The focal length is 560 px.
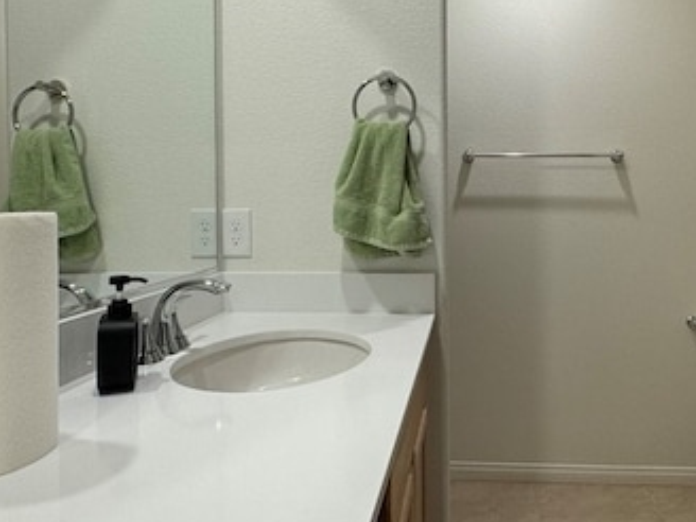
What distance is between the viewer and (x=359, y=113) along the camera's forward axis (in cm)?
147

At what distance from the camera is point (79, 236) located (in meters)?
1.14

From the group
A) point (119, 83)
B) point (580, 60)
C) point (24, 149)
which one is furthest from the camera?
point (580, 60)

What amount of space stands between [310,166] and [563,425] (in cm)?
150

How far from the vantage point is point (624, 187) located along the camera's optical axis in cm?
206

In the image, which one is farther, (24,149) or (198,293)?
(198,293)

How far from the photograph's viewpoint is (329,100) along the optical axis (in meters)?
1.48

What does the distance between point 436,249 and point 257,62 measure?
0.70 meters

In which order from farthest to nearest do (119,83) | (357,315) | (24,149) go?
(357,315) → (119,83) → (24,149)

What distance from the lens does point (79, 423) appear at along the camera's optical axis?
0.85 meters

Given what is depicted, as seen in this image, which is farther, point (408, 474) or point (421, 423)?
point (421, 423)

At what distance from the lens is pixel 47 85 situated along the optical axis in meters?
1.04

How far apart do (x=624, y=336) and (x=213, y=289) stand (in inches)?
65.9

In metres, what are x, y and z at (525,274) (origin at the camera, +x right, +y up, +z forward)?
(0.72, -0.05, 2.19)

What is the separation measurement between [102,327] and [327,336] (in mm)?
499

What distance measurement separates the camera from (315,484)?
0.63 m

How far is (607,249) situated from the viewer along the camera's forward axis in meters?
2.11

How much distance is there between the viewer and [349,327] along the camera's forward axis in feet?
4.50

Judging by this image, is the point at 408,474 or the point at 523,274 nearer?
the point at 408,474

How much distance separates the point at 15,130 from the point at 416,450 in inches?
36.5

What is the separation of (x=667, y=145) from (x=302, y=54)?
1.47m

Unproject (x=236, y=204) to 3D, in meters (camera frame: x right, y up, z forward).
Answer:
(-0.29, 0.16, 1.58)

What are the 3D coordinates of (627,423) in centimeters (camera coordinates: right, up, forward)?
(112, -64, 218)
